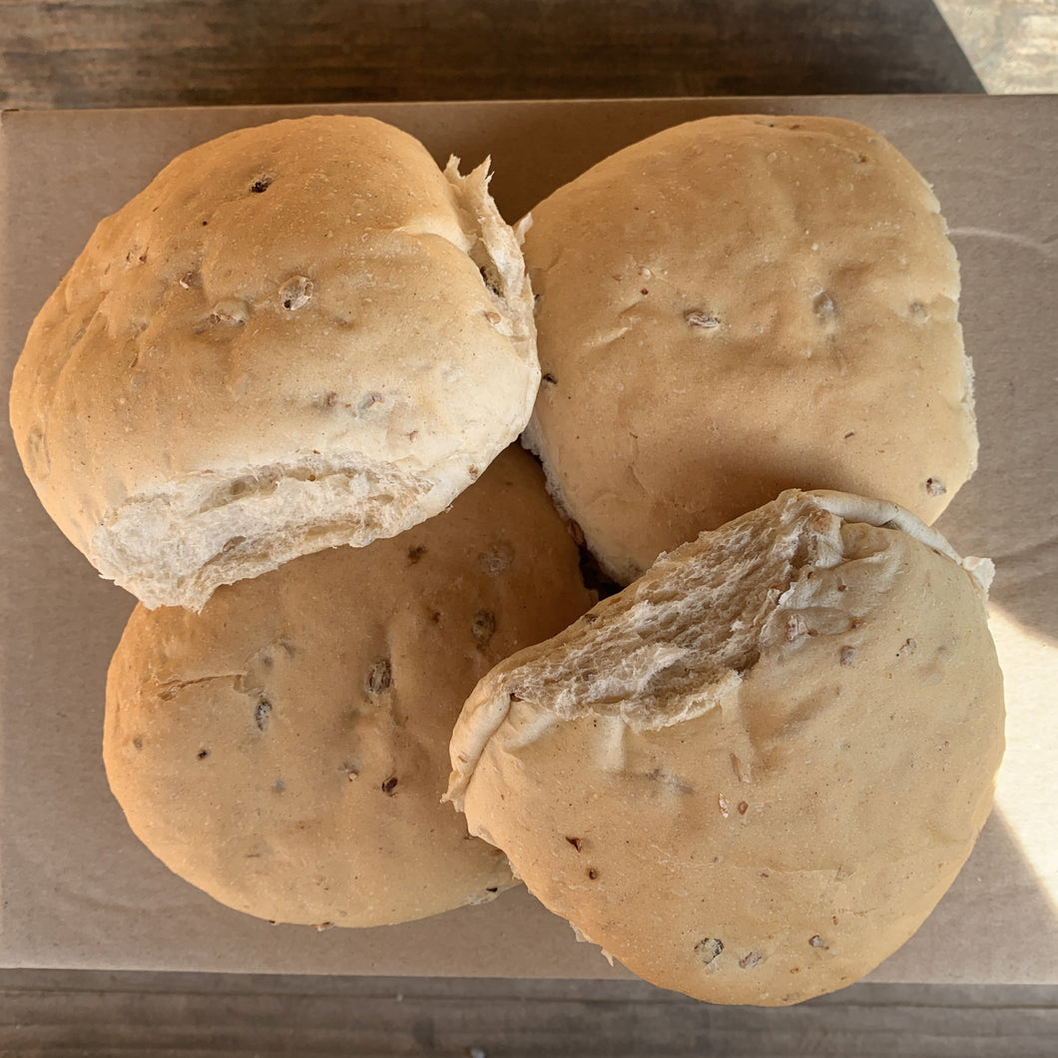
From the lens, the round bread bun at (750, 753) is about 23 centimetres away.
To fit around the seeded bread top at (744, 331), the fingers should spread 9 centimetres.
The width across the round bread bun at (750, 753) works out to 10 centimetres.
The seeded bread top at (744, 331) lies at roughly 25 centimetres from the camera.
